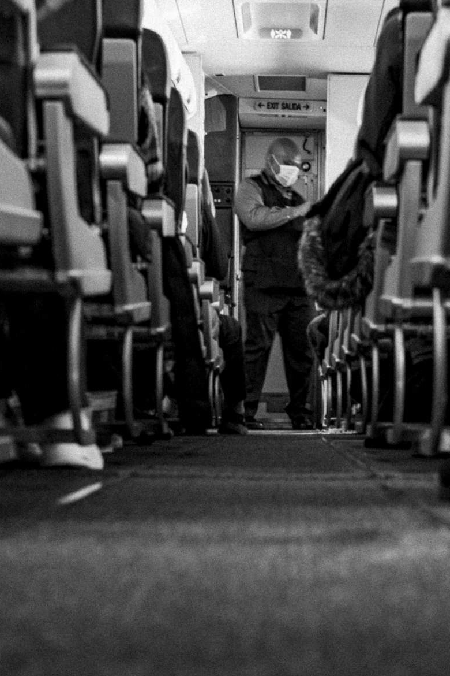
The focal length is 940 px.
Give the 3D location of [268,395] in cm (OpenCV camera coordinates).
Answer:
(48, 63, 1030)

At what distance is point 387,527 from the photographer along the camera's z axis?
1317mm

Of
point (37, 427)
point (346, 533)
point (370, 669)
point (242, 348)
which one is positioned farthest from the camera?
point (242, 348)

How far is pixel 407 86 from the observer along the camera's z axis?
8.62 feet

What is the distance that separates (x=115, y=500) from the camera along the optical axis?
5.42 feet

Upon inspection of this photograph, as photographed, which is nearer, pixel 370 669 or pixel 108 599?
pixel 370 669

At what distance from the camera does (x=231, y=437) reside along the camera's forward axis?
16.7 feet

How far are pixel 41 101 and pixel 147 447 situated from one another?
166 cm

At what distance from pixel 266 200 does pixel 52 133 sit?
626 centimetres

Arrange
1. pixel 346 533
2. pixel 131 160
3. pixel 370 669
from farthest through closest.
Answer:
1. pixel 131 160
2. pixel 346 533
3. pixel 370 669

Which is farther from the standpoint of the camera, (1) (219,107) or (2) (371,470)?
(1) (219,107)

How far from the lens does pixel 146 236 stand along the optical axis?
3.04m

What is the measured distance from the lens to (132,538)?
4.04 feet

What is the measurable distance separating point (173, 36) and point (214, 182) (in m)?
1.77

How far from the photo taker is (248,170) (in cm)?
1081

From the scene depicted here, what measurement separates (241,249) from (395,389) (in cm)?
748

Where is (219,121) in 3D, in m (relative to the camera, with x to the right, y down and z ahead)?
(-0.06, -2.40, 10.42)

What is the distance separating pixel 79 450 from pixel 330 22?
710 cm

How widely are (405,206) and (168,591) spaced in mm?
1725

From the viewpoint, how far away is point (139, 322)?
9.99 ft

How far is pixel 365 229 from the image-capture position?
3257mm

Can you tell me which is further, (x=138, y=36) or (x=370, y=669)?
(x=138, y=36)

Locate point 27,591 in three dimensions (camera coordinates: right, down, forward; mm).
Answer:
(-191, 245, 911)
